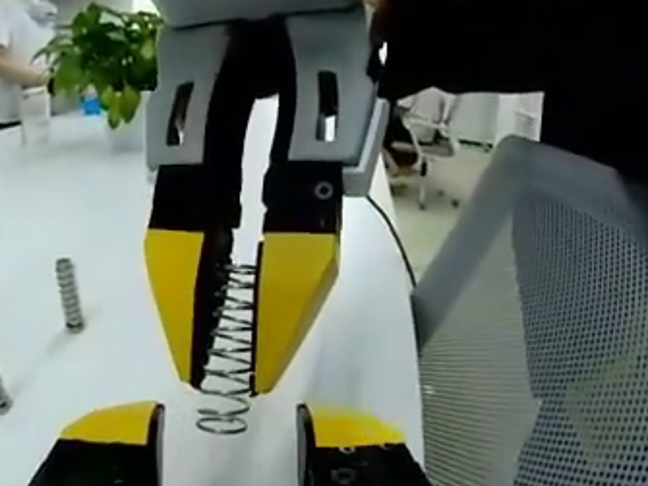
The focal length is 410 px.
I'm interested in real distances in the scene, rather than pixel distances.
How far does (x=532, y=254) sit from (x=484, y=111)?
529.1 cm

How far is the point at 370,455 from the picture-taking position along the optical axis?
8.5 centimetres

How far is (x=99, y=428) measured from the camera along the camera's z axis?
7.7 cm

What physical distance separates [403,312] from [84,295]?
0.896 ft

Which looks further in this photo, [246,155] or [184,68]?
[246,155]

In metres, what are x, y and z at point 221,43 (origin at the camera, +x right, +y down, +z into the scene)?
(-0.035, -0.072, 0.131)

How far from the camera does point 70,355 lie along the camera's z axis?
23.6 centimetres

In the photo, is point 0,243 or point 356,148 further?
point 0,243

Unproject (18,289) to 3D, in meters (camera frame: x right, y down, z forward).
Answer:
(-0.267, 0.047, 0.288)

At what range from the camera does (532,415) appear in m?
0.195

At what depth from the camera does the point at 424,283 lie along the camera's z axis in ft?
1.224

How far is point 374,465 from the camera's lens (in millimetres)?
81

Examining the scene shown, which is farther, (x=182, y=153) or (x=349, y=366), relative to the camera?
(x=349, y=366)

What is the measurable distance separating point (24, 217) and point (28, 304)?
225mm

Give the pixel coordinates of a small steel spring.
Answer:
(227, 349)

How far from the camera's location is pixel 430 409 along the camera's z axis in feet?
0.870

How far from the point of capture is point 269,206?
0.119 meters

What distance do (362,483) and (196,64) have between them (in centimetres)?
13.8
